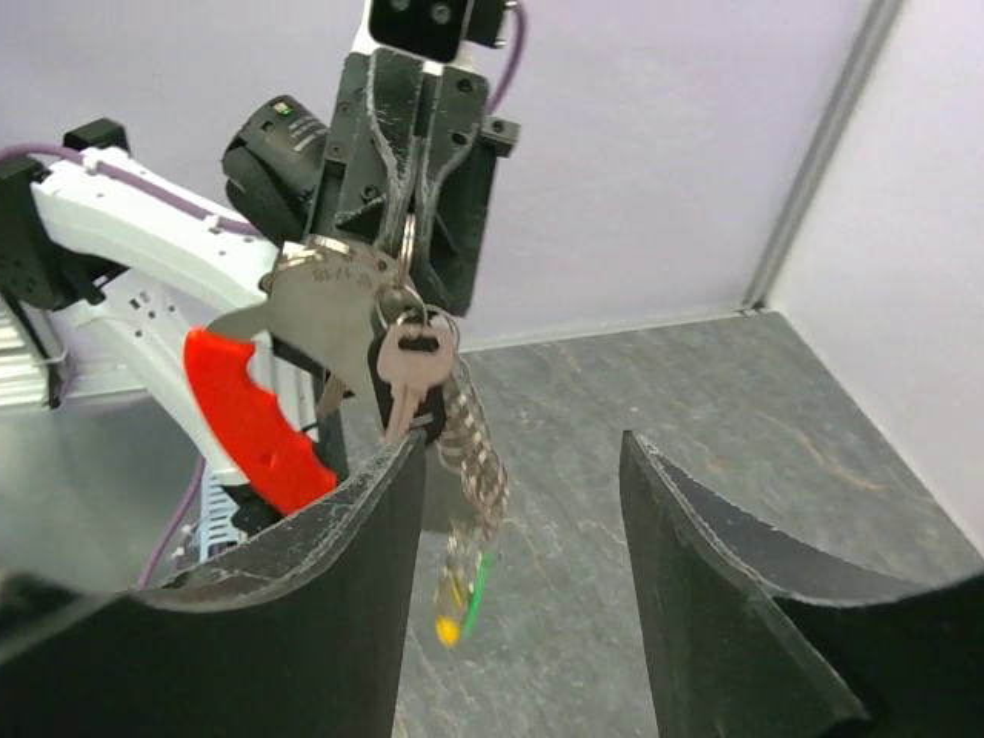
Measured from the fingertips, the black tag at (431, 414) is 0.09 metres away.
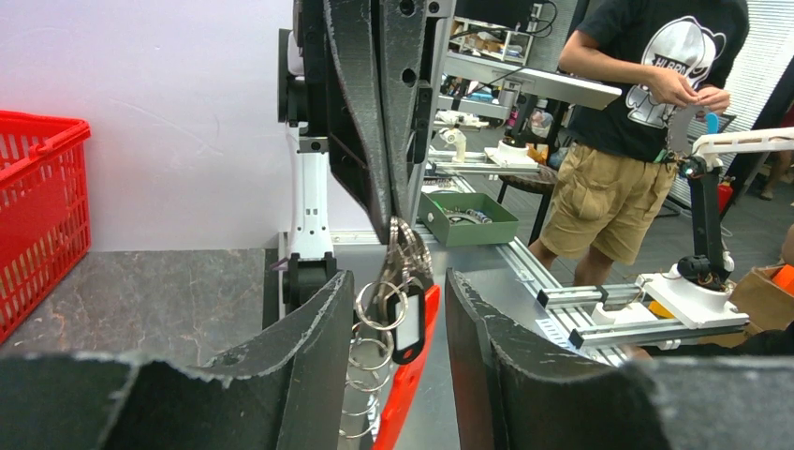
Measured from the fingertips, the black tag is 0.06 metres away.
